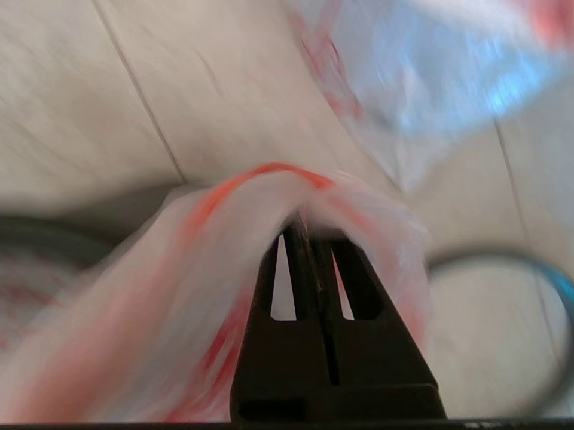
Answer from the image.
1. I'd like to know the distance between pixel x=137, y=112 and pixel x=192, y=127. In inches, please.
2.0 inches.
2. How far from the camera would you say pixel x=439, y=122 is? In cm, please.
36.1 centimeters.
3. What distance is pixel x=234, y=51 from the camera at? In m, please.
0.336 meters.
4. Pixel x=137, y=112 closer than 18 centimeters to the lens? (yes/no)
No.
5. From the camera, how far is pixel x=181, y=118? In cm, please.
34.7 centimeters.
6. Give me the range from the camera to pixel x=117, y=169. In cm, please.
35.4 centimeters.
